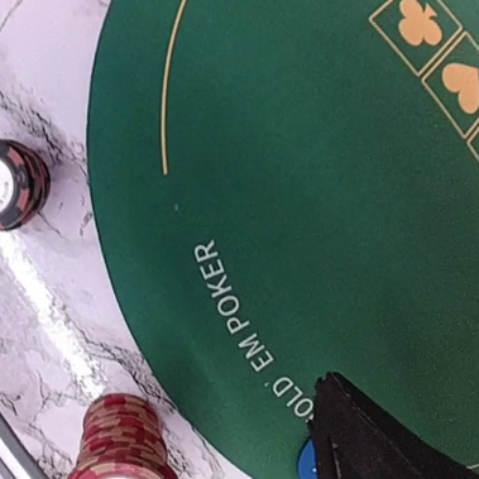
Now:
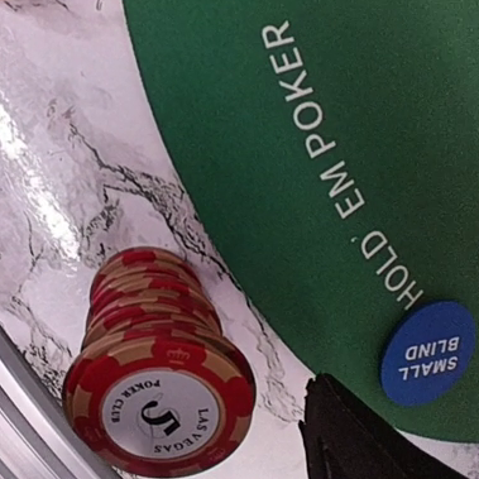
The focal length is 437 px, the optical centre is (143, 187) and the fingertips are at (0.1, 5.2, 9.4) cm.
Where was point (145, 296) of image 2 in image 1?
[115, 431]
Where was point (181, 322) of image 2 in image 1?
[134, 449]
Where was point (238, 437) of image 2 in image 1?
out of view
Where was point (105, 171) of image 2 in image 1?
[90, 345]
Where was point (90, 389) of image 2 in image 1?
out of view
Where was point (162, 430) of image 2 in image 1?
out of view
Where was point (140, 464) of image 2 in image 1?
out of view
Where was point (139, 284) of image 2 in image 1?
[112, 423]
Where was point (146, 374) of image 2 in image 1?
out of view
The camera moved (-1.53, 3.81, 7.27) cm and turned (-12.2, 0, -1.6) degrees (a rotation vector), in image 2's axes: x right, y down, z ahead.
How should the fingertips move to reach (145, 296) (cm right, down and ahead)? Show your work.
In image 1: (115, 431)
Lens distortion: too large to triangulate
Depth ≈ 11.4 cm
Right of the camera = (x - centre x) * depth / focal length = (145 - 143) * 11.4 / 437 = 0.1 cm
Down from the camera = (y - centre y) * depth / focal length = (296 - 187) * 11.4 / 437 = 2.8 cm
Offset = (right, down, depth) - fingertips = (0.1, 2.8, 11.4) - (0.1, 5.2, 9.4) = (0.0, -2.4, 2.0) cm
Would the fingertips close on that exact spot? no
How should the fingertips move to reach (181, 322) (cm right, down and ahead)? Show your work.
In image 1: (134, 449)
Lens distortion: too large to triangulate
Depth ≈ 9.9 cm
Right of the camera = (x - centre x) * depth / focal length = (181 - 143) * 9.9 / 437 = 0.9 cm
Down from the camera = (y - centre y) * depth / focal length = (322 - 187) * 9.9 / 437 = 3.1 cm
Offset = (right, down, depth) - fingertips = (0.9, 3.1, 9.9) - (0.1, 5.2, 9.4) = (0.8, -2.1, 0.5) cm
Would the fingertips close on that exact spot? maybe
